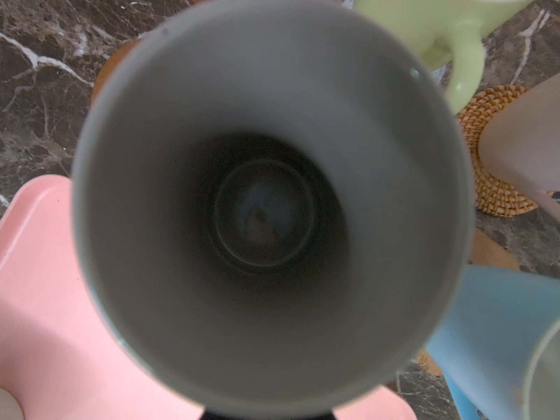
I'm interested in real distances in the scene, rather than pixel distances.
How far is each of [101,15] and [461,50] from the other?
0.27 metres

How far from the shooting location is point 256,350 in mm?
62

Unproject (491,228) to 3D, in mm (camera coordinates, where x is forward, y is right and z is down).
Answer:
(221, 188, 15)

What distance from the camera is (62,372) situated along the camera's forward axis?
192 mm

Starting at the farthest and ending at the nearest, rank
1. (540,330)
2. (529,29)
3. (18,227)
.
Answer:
1. (529,29)
2. (18,227)
3. (540,330)

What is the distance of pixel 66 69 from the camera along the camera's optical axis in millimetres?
191

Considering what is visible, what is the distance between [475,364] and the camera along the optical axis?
0.13 meters

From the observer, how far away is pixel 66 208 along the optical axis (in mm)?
190

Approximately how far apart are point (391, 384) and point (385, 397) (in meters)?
0.01

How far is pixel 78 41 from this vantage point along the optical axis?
0.629 ft

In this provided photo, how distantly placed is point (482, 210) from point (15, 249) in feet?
1.32

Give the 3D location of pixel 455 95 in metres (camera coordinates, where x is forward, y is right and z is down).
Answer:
(0.117, 0.084, -0.051)

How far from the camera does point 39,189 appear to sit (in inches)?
7.15

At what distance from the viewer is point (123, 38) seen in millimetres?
195

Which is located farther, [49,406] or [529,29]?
[529,29]

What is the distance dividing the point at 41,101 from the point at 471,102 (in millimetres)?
371

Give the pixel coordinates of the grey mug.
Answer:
[270, 204]

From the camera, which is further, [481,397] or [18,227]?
[18,227]
